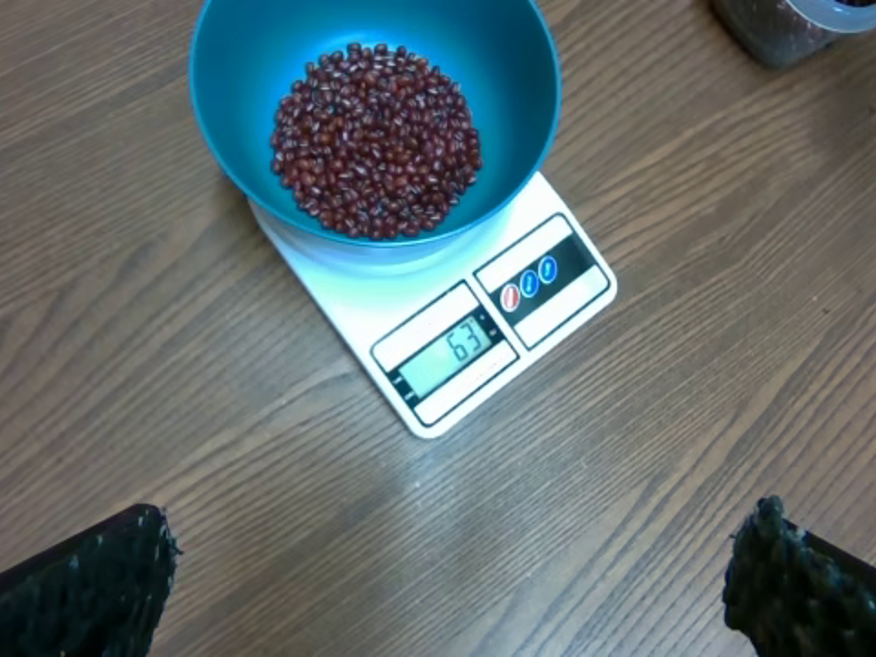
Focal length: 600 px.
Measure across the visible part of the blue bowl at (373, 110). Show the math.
Real span ≈ 15.7 cm
Edge pixels: (199, 123), (557, 123)
Apparent span = 557 - 199 = 358 px
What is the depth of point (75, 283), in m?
0.326
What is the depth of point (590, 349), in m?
0.360
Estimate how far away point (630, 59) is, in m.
0.405
